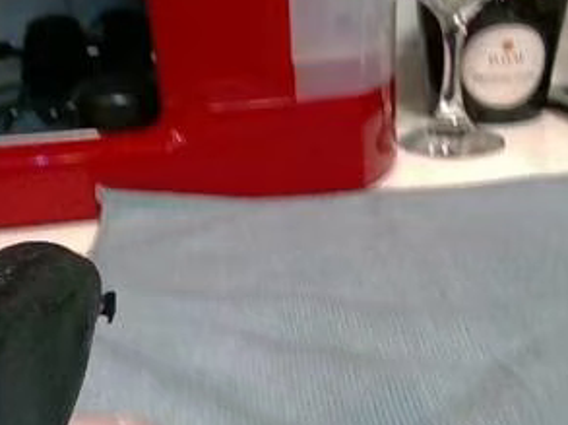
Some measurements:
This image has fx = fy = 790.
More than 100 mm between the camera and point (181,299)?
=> Yes
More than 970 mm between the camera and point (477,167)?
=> No
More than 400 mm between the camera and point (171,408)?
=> No
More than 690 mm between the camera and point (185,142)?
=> No
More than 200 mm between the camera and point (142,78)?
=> Yes
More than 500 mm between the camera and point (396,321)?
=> No
